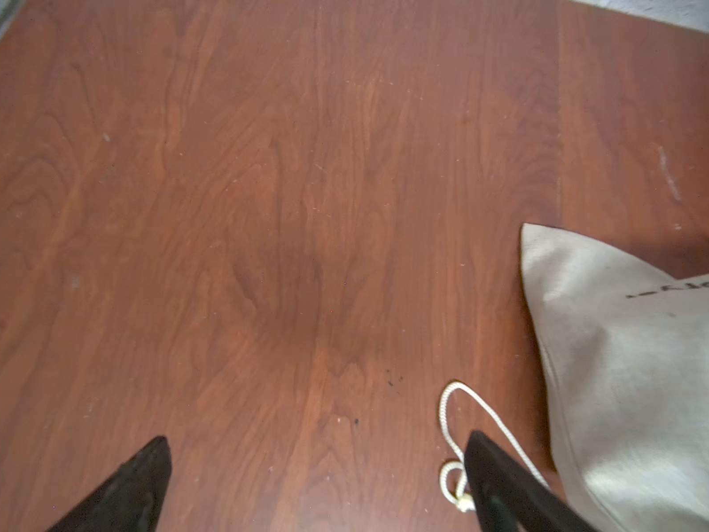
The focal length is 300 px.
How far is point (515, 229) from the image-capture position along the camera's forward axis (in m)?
0.259

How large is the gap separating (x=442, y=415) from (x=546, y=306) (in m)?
0.110

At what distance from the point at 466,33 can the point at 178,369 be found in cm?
38.7

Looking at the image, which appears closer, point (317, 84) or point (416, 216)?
point (416, 216)

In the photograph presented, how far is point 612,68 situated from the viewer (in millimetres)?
331

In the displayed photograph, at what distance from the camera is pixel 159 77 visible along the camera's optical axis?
252 millimetres

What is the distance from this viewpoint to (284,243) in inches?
8.89

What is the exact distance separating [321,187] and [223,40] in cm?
17.3

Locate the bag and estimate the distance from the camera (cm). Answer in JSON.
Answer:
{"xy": [648, 392], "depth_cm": 18.2}

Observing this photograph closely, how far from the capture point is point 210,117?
0.812 ft

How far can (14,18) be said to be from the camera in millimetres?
248

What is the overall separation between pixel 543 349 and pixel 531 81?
0.240m

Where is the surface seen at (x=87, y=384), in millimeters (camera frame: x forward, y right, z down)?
(177, -178, 74)

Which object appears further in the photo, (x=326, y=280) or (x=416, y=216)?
(x=416, y=216)

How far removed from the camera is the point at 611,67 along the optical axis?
1.084 feet

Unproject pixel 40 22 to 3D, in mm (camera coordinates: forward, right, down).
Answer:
(251, -293, -214)

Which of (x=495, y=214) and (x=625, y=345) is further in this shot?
(x=495, y=214)

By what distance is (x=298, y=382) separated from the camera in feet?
0.657
